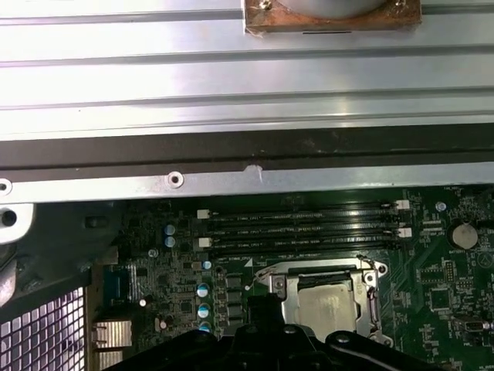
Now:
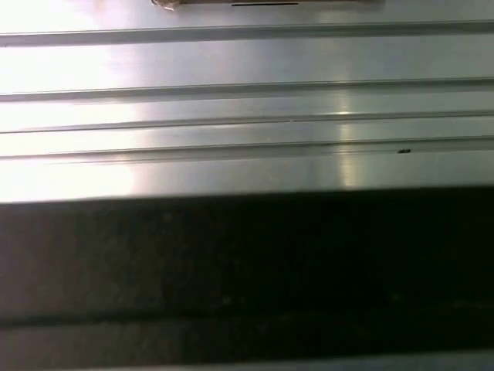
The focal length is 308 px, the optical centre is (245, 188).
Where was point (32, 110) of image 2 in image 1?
[154, 111]
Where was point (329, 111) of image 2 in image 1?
[371, 111]
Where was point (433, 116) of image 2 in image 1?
[447, 114]
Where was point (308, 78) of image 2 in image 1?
[357, 86]
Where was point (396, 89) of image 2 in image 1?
[420, 94]
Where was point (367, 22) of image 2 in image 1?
[398, 45]
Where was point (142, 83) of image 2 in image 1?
[236, 91]
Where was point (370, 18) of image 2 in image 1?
[400, 42]
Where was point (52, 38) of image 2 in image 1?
[169, 57]
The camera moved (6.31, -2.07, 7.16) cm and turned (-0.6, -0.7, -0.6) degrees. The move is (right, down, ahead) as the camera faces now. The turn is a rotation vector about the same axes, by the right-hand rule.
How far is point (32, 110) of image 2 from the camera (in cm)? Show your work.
Match in image 1: (154, 111)
Lens distortion: small
With the camera's turn undone = (154, 111) rotated by (0.6, 0.7, 0.6) degrees = (159, 107)
Disparity in x = 159 − 32 = 127 px
Pixels from centre = 159 − 245 = -86 px
Depth = (focal length × move right − pixels from centre × move ahead) ÷ disparity = (308 × 6.31 − (-86) × 7.16) ÷ 127 = (1943.48 − (-615.76)) ÷ 127 = 2559.24 ÷ 127 = 20.2 cm
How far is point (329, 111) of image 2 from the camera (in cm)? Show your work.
Match in image 1: (371, 111)
Lens distortion: small
With the camera's turn undone = (371, 111) rotated by (0.6, 0.7, 0.6) degrees = (377, 109)
Disparity in x = 377 − 329 = 48 px
Pixels from centre = 377 − 245 = 132 px
Depth = (focal length × move right − pixels from centre × move ahead) ÷ disparity = (308 × 6.31 − 132 × 7.16) ÷ 48 = (1943.48 − 945.12) ÷ 48 = 998.36 ÷ 48 = 20.8 cm
